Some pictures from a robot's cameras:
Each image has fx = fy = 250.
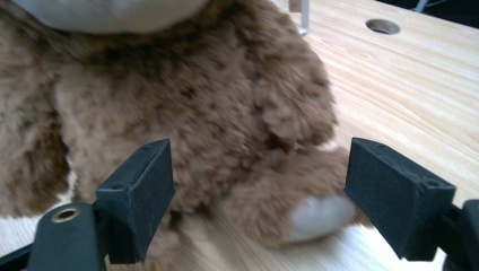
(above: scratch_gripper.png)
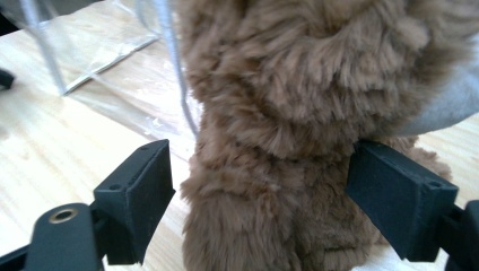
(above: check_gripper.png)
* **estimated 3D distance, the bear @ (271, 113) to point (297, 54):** 1.9 centimeters
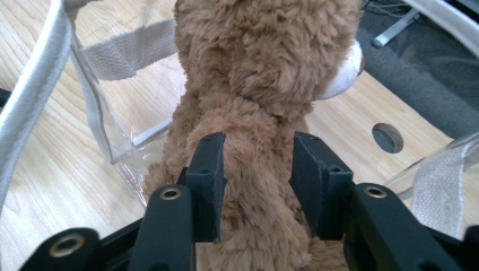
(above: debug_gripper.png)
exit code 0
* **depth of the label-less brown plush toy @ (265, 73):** 11.4 centimeters
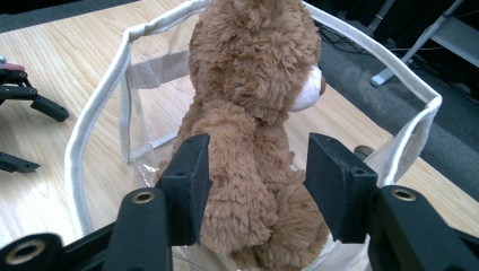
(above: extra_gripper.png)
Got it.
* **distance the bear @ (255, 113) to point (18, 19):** 139.3 centimeters
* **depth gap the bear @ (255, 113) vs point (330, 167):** 11.2 centimeters
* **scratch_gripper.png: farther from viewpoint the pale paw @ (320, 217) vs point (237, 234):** Point (237, 234)
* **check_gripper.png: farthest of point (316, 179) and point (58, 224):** Point (316, 179)
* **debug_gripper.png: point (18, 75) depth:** 29.9 centimeters
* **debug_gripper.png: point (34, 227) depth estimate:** 23.4 centimeters
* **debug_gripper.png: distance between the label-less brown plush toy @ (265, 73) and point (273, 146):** 5.1 centimeters
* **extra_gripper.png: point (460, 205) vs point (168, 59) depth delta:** 16.1 centimeters
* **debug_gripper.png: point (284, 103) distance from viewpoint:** 13.6 centimeters
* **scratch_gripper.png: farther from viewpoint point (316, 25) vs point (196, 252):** Point (316, 25)
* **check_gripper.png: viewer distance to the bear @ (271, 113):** 7.7 centimeters
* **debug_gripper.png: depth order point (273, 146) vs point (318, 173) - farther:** Point (273, 146)
